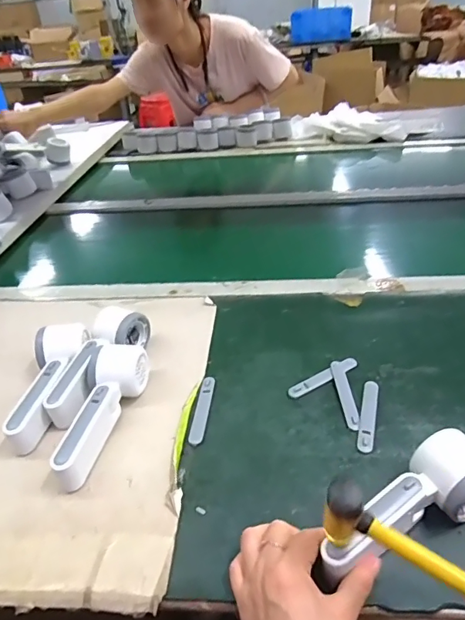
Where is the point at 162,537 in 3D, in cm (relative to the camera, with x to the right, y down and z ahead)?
(-6.0, 19.4, 38.0)

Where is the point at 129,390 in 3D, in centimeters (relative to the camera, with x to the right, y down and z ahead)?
(-11.5, 9.0, 49.6)

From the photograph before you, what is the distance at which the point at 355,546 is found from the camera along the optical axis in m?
0.326

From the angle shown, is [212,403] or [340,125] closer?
[212,403]

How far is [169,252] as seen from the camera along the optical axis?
5.328ft

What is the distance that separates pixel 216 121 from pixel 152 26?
31.6cm

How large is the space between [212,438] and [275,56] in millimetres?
1360

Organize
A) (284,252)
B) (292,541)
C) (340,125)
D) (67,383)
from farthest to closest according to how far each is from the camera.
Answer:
(284,252) > (340,125) > (67,383) > (292,541)

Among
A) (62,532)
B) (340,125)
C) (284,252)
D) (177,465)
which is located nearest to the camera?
(62,532)

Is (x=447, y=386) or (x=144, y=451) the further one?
(x=447, y=386)

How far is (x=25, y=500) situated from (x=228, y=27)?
1400 mm

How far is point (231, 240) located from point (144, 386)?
3.759 ft

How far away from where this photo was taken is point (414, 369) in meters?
0.527

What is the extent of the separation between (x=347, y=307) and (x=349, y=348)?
84mm

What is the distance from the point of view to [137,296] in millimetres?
677

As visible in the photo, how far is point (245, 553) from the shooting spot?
34.2 centimetres

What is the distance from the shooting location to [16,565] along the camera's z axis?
14.76 inches

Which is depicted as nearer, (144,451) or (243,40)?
(144,451)

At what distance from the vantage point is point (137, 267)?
65.19 inches

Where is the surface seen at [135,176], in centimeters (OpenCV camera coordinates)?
(-30.2, -41.8, 139.3)

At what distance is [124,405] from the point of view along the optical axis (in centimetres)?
50.5

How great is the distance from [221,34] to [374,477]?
1396 mm

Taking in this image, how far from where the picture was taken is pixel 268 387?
0.517m
